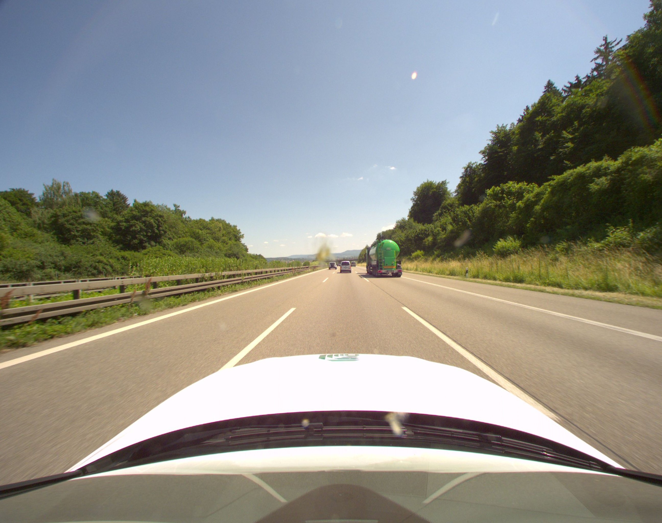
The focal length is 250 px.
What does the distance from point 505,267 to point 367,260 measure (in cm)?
1797

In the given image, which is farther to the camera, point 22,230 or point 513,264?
point 22,230

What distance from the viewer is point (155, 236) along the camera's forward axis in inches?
2293

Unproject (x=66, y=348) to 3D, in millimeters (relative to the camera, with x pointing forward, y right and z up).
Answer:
(4603, -4996, -1629)

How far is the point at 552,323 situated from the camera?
578 cm

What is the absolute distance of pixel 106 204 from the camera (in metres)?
74.7

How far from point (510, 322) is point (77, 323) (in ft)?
33.6

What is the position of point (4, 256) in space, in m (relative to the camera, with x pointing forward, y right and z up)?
(25.47, -34.05, 0.34)

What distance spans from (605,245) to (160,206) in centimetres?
7722

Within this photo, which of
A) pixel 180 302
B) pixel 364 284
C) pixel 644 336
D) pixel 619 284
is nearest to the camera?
pixel 644 336

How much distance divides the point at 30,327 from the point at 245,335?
449cm

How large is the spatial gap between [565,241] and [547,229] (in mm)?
6209

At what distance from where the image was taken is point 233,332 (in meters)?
5.52

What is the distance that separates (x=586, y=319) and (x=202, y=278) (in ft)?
47.0

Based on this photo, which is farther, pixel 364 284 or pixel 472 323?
pixel 364 284

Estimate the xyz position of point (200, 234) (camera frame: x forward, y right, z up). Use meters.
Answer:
(73.72, -40.18, 7.41)

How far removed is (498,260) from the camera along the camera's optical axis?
21298mm

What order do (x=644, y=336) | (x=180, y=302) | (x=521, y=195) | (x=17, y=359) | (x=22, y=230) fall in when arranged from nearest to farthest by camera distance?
(x=17, y=359) < (x=644, y=336) < (x=180, y=302) < (x=521, y=195) < (x=22, y=230)

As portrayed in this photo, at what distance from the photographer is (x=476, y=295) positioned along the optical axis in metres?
10.6

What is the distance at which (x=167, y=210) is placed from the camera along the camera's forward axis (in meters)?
63.3

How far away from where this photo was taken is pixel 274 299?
1051cm

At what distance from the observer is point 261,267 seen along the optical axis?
21110 mm

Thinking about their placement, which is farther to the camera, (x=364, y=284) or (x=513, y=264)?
(x=513, y=264)
